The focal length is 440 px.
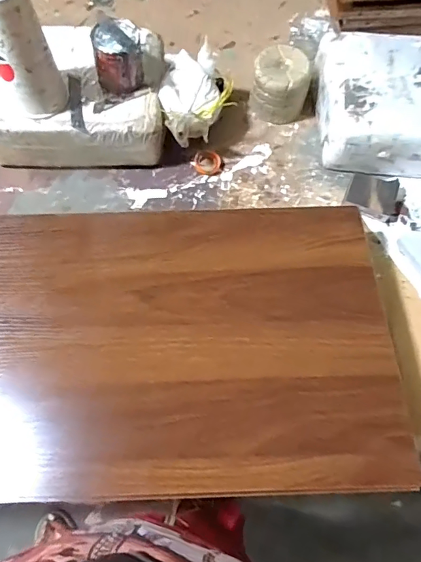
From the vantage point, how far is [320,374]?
482mm

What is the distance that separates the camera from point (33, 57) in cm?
52.6

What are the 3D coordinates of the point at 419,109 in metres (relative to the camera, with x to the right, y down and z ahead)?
(0.297, -0.245, 0.633)

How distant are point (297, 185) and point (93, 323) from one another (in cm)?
39.3

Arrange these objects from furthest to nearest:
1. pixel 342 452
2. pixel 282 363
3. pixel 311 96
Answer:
pixel 311 96 > pixel 282 363 > pixel 342 452

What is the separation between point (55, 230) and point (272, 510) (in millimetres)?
1075

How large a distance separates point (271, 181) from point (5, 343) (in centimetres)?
45.3

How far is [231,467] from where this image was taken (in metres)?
0.44

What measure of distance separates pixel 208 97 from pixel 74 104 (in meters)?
0.20

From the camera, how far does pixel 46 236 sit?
1.800ft

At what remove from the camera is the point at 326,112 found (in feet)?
2.23

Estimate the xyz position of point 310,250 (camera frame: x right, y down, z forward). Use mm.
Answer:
(122, -38, 544)

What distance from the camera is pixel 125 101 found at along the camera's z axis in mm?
618

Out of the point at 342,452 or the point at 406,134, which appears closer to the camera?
the point at 342,452

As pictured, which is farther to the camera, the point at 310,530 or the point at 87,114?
the point at 310,530

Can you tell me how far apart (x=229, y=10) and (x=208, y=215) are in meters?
0.50

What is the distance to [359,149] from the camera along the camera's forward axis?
65.1 cm

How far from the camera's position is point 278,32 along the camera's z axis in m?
0.81

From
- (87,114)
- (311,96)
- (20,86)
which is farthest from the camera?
(311,96)

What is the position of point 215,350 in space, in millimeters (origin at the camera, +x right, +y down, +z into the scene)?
(5, 75, 490)

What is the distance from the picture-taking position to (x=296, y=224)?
552mm

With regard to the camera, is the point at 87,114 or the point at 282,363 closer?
the point at 282,363

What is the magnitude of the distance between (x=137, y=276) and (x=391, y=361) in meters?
0.29
